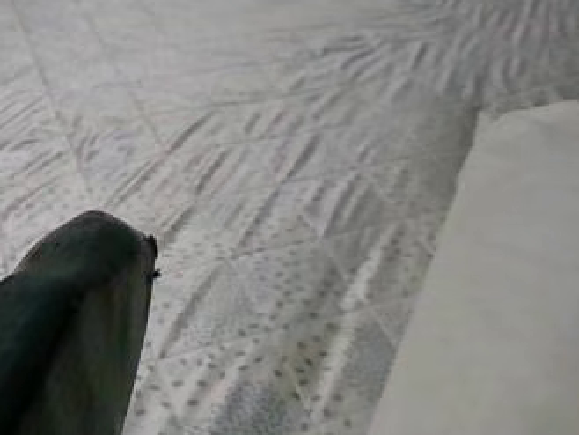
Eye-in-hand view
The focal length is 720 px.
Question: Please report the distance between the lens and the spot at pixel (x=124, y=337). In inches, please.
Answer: 3.6 inches

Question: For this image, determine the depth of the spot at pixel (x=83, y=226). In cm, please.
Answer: 9.2 centimetres

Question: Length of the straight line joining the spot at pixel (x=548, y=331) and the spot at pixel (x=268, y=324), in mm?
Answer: 276 millimetres

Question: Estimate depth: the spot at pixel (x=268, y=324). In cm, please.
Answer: 62.8 centimetres

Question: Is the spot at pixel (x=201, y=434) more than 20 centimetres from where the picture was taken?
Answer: yes

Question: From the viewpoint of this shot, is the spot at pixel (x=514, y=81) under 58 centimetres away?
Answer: no

